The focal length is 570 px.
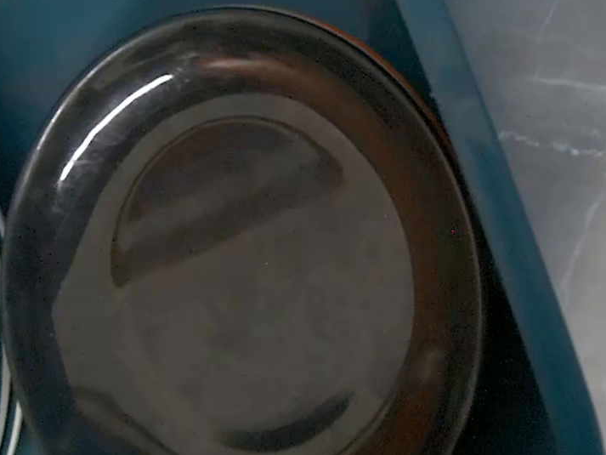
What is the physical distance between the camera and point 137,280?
18.1 cm

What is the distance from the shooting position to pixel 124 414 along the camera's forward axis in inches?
7.33

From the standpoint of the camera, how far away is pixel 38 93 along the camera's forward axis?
22.7 cm

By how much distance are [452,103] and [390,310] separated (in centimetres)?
6.7

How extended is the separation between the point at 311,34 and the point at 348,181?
0.123 feet

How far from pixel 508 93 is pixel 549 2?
0.089ft

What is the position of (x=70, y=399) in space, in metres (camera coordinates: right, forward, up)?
(-0.067, 0.190, -0.047)

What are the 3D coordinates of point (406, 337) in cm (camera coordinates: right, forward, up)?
(2.8, 14.8, -2.6)

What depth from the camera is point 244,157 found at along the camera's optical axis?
16.4 cm

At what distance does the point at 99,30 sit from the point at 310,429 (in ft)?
0.485

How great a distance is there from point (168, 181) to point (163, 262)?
0.022 metres

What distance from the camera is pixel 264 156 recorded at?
161mm

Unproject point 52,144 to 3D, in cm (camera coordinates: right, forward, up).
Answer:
(-7.3, 18.5, 2.5)

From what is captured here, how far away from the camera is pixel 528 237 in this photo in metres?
0.093

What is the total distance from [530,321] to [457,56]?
4.5 centimetres

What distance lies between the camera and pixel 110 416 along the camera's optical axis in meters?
0.187

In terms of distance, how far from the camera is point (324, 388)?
0.525ft

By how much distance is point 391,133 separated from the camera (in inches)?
5.64
